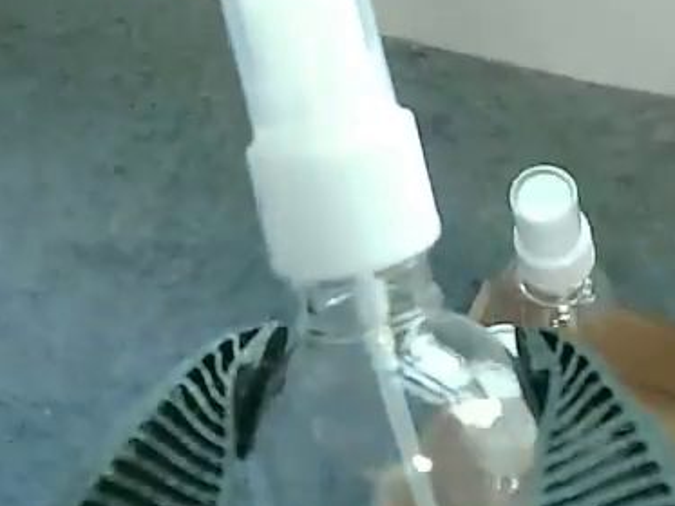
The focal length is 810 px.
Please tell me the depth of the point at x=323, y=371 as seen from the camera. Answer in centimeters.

about 10.7 cm

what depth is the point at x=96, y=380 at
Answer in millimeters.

about 363 mm

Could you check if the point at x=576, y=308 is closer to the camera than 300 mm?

yes

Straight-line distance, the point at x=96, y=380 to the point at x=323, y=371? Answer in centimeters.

about 27.6 cm

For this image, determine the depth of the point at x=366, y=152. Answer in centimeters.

about 9.5 cm

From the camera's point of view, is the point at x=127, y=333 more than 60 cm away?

no

